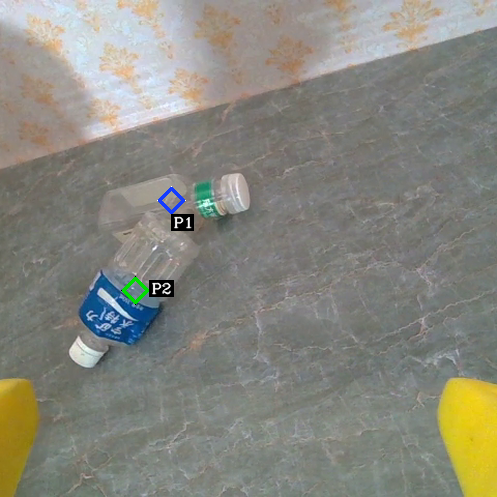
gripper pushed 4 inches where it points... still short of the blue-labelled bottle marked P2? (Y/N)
Y.
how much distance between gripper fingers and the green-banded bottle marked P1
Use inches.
13.5
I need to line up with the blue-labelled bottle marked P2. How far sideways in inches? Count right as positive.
-3.7
